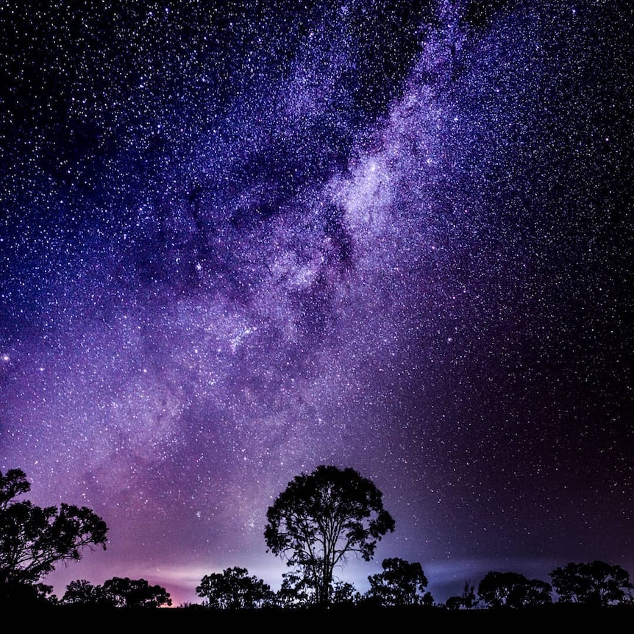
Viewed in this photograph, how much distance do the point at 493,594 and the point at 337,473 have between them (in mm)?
29544

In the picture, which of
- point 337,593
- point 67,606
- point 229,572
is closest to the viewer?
point 67,606

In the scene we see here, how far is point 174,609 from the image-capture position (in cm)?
1417

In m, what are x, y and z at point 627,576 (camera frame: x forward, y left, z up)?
(41.72, -33.44, -27.90)

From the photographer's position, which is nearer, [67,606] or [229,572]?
[67,606]

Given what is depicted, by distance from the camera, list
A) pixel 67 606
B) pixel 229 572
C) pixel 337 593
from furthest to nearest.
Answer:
1. pixel 229 572
2. pixel 337 593
3. pixel 67 606

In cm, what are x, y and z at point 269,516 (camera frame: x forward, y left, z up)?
(2638, 323, -1359)

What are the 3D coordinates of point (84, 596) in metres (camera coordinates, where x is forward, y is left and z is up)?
(31.64, 18.94, -22.84)

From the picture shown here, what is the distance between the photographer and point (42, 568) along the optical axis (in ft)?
81.8

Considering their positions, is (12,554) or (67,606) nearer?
(67,606)

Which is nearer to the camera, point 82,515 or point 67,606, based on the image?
point 67,606

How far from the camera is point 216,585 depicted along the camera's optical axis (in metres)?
35.0

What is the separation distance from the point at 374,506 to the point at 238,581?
57.7ft

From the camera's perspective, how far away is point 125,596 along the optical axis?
111 ft

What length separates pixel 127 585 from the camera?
113ft

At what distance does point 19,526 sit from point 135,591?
47.9ft

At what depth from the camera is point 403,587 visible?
99.9 ft

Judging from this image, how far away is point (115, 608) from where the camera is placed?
527 inches

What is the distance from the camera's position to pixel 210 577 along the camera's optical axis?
35.8 m

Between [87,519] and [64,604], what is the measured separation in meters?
14.2

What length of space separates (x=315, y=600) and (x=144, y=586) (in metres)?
20.4

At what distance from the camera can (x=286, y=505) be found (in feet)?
86.2

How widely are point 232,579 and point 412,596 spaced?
52.3 feet
